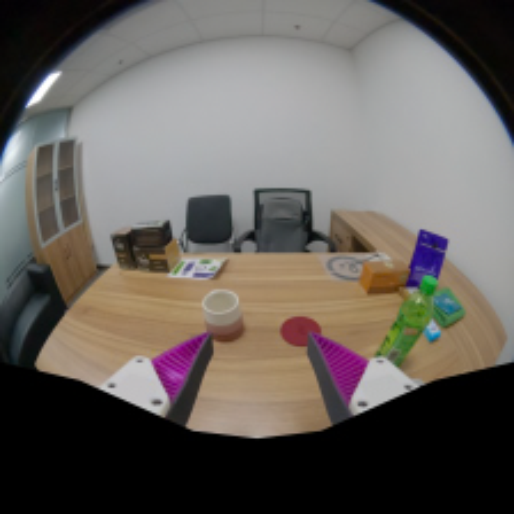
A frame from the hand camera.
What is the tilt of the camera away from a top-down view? 64°
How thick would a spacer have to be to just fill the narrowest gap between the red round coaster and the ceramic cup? 3 inches
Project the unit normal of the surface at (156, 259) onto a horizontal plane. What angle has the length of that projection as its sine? 90°
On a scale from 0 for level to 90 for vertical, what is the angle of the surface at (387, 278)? 87°
